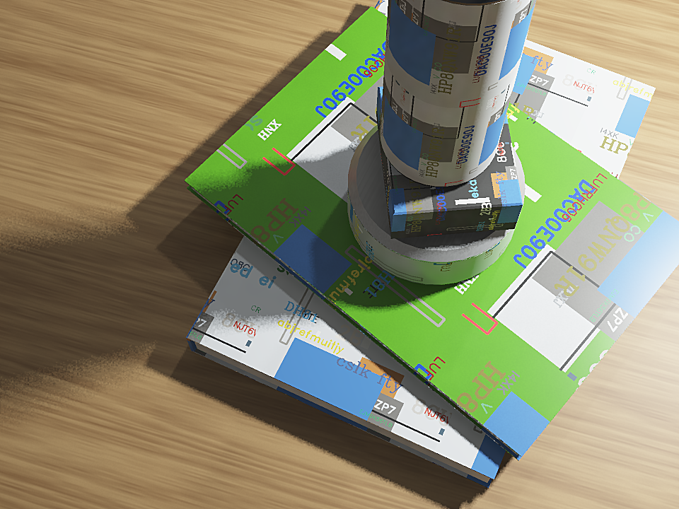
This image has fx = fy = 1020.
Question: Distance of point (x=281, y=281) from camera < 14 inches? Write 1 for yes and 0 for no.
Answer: 0

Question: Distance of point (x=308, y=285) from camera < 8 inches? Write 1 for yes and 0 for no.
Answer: 0

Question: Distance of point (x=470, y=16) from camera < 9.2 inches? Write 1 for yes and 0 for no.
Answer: 0

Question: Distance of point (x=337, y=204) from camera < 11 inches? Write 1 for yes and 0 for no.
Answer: 0

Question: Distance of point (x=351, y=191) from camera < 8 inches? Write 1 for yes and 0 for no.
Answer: 0

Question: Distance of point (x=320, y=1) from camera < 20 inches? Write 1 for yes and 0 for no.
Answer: 0

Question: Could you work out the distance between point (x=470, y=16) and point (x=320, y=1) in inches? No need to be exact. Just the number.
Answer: 11

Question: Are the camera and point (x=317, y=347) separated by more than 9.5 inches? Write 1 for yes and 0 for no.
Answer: 1

